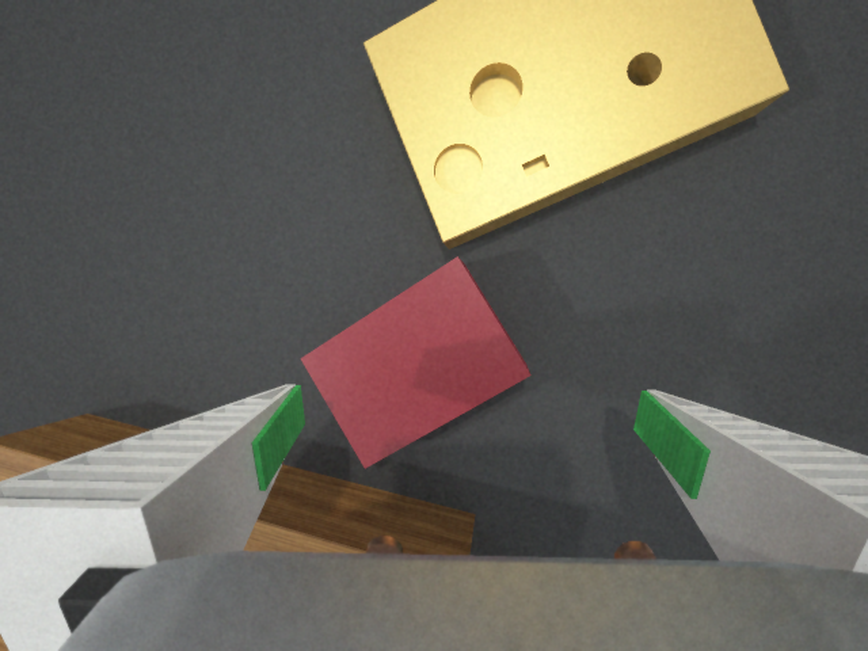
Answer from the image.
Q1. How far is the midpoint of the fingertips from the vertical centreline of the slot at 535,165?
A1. 87 mm

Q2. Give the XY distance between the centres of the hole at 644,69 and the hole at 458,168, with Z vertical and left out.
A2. 72 mm

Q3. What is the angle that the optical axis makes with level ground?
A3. 79 degrees

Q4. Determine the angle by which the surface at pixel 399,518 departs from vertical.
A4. 0 degrees

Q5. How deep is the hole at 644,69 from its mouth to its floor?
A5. 15 mm

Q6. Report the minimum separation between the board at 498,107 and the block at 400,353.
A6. 8 mm

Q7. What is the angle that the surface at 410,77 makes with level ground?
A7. 0 degrees

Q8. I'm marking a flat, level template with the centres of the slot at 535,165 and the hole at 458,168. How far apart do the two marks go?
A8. 29 mm

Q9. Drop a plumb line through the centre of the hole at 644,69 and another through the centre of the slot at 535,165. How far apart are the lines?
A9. 48 mm

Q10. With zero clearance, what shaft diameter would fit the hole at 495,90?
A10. 20 mm

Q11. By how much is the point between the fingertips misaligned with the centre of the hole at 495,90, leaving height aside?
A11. 113 mm

